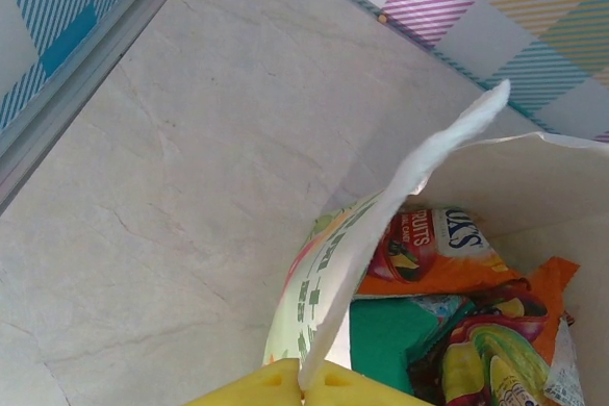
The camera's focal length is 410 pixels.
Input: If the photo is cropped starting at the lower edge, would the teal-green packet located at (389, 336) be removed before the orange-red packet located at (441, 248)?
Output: yes
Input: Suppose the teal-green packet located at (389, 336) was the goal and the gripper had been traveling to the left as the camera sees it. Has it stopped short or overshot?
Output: overshot
